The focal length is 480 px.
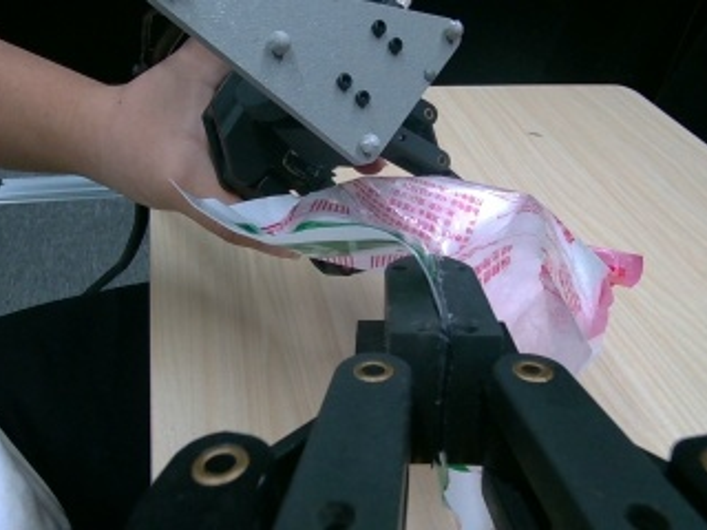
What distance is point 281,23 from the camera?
0.392ft

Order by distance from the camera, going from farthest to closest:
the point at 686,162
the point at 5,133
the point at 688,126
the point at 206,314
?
1. the point at 688,126
2. the point at 686,162
3. the point at 206,314
4. the point at 5,133

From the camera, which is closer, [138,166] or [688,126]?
[138,166]

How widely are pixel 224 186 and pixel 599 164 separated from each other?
41.6 cm

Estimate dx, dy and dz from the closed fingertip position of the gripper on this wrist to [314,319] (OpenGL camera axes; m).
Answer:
(-0.040, -0.028, -0.193)

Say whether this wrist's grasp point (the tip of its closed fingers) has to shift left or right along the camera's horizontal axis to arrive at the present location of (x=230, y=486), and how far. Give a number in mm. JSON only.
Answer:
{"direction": "left", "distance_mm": 30}

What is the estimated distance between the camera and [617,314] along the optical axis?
13.06 inches

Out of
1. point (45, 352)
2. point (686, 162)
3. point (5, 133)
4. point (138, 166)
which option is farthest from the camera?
point (686, 162)

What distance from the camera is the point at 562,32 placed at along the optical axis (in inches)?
53.86

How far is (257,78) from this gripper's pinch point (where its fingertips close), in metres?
0.067

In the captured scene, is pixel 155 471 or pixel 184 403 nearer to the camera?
pixel 155 471

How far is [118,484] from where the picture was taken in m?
0.325

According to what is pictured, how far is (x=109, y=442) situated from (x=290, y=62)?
314mm

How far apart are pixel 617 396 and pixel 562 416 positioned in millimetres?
269

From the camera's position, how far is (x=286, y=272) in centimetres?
33.0

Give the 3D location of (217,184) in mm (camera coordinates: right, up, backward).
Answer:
(-54, 33, -198)

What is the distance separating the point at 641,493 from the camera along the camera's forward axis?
48 millimetres

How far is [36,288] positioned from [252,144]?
107.6cm

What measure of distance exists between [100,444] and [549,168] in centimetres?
43.8

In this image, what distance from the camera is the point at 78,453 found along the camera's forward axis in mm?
331

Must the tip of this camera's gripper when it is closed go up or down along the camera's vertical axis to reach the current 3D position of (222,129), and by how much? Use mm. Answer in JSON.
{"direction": "up", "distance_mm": 54}

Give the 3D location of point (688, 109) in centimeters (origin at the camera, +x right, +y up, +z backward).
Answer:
(96.7, 45.1, -131.8)

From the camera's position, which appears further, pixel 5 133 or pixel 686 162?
pixel 686 162

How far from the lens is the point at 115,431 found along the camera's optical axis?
0.342 meters

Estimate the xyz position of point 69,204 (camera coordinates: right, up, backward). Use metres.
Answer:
(-0.696, 0.150, -1.222)

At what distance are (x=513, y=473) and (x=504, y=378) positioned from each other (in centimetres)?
1.4

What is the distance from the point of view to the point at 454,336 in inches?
3.10
